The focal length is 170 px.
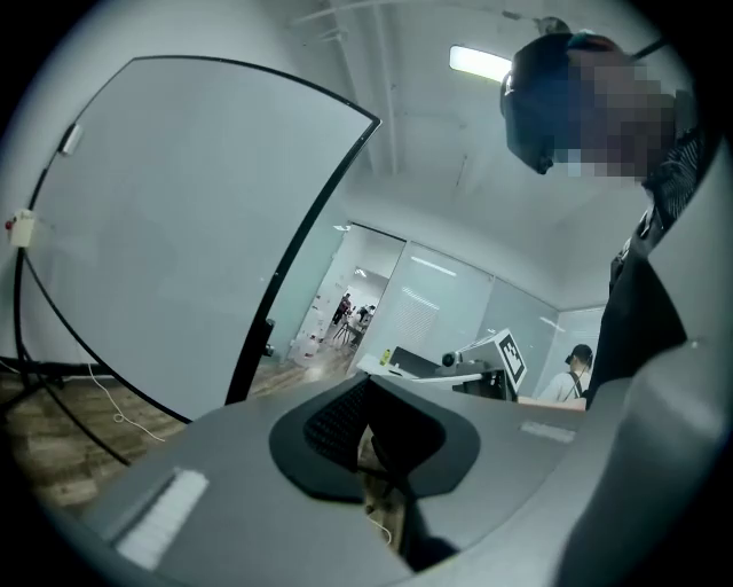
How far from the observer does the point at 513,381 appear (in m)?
0.141

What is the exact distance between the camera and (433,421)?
62 millimetres

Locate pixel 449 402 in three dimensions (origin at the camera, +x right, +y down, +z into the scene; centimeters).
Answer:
(4.0, 5.4, 7.0)

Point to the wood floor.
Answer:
(45, 441)

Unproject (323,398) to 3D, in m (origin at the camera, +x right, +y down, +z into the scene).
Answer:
(-0.021, 0.052, 0.075)

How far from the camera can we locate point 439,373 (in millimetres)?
220

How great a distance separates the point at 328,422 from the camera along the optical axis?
69 millimetres

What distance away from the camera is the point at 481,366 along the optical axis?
165 millimetres

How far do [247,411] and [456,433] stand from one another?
0.304ft

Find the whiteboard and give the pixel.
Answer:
(172, 228)

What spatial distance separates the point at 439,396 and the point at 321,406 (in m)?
0.058

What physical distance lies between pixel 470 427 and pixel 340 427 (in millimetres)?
62

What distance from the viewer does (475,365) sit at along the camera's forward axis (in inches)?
6.75

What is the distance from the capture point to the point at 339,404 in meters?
0.077

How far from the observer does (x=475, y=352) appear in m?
0.184
